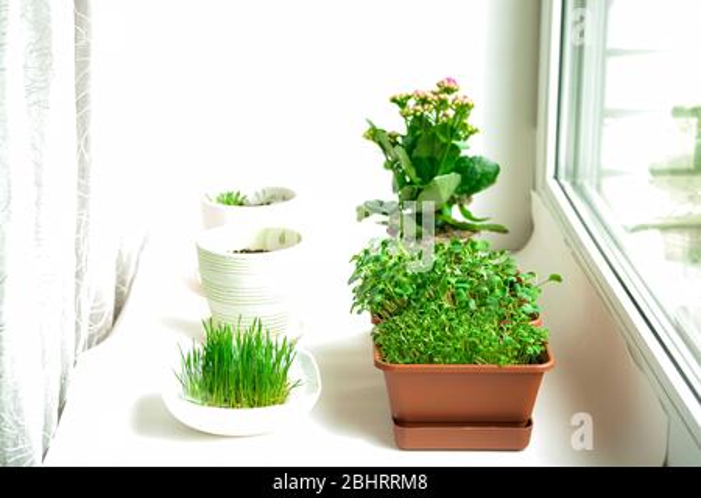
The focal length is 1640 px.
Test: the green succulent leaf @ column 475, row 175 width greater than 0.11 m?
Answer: No.
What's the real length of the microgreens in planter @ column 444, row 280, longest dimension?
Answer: Approx. 0.25 m.
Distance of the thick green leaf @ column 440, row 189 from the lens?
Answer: Approx. 2.21 m.
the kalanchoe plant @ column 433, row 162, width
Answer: Approx. 0.19 m.
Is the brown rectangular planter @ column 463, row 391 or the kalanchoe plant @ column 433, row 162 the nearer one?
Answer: The brown rectangular planter.
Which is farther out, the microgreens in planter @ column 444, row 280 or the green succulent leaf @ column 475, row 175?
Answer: The green succulent leaf.
